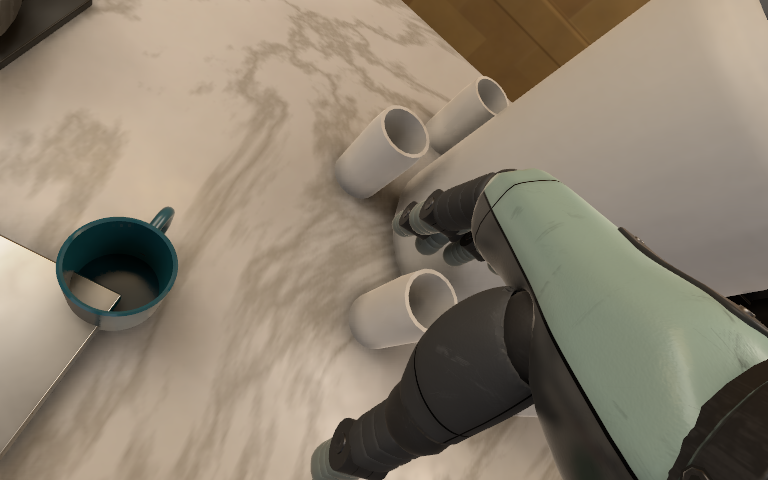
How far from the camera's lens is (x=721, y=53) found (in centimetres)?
29.6

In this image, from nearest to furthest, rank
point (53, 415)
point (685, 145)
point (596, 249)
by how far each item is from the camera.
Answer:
point (596, 249) → point (685, 145) → point (53, 415)

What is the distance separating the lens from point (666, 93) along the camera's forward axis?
0.320 m

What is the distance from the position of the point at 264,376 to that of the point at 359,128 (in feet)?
1.312

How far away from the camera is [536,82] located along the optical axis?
65.77 inches

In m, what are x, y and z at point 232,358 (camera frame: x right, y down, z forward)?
(-0.167, 0.130, 0.461)

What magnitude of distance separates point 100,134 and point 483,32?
1.472m

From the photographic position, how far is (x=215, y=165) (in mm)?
522

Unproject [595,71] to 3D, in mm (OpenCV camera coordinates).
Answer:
(193, -153, 382)

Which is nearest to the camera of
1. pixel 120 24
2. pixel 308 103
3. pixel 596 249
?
pixel 596 249

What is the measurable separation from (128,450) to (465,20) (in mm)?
1646

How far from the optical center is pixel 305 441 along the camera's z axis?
0.474 meters

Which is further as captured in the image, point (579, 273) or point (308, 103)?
point (308, 103)

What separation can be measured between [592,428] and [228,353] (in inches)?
17.79

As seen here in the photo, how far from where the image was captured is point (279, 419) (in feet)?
1.532

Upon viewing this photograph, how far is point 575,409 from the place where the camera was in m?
0.072

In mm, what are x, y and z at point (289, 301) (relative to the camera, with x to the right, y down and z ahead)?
(-117, 76, 517)

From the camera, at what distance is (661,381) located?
6.5 cm

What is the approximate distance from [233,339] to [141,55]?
0.366 meters

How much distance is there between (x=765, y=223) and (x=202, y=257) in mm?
515

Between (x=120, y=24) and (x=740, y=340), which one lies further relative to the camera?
(x=120, y=24)

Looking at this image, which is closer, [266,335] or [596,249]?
[596,249]

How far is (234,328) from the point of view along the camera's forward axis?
0.472 meters
